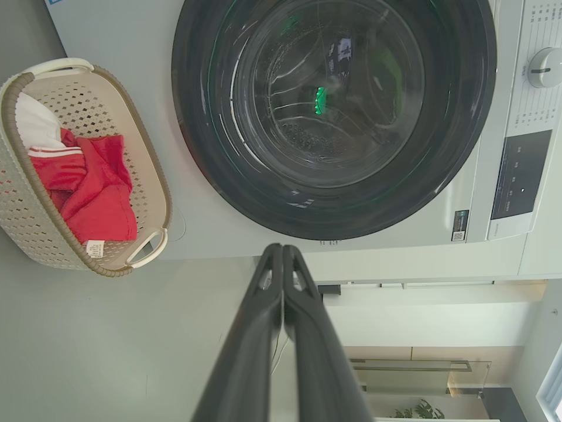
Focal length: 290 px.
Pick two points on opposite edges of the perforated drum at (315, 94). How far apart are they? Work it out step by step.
Physical span ≈ 28.4 cm
Endpoints: (234, 93), (423, 96)
Apparent span = √((423 - 234)² + (96 - 93)²) = 189 px
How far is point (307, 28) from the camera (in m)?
0.409
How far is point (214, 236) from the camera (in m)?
0.600
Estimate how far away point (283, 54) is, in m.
0.430
